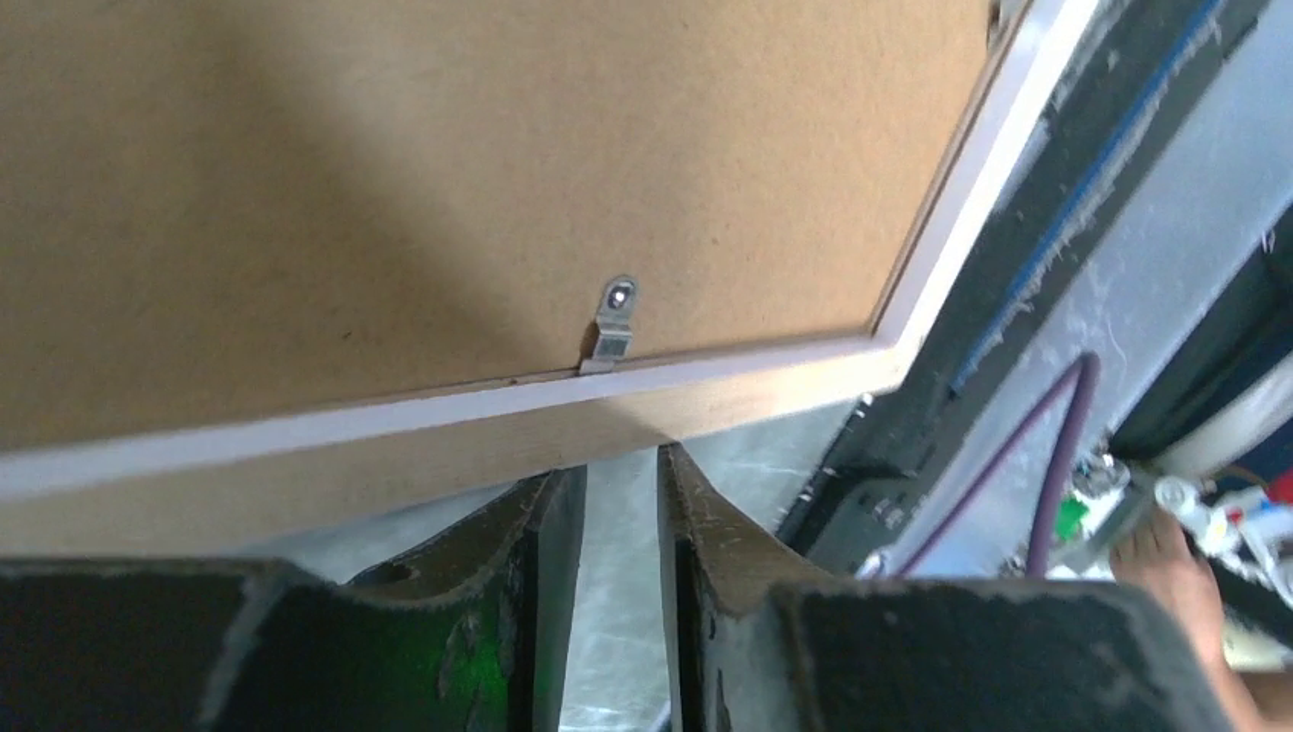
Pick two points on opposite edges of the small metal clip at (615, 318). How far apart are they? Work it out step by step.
Physical size ~ 2.1 cm
Edges: (599, 372), (629, 276)
Apparent size = sqrt((629 - 599)**2 + (372 - 276)**2) = 101 px
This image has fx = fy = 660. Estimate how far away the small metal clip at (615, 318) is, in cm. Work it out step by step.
Distance = focal length * physical size / apparent size = 660 * 2.1 / 101 = 13.7 cm
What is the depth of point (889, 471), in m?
0.27
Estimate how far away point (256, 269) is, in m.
0.09
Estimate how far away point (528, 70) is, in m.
0.10
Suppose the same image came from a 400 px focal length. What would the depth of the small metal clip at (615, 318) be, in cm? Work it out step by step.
Distance = focal length * physical size / apparent size = 400 * 2.1 / 101 = 8.3 cm
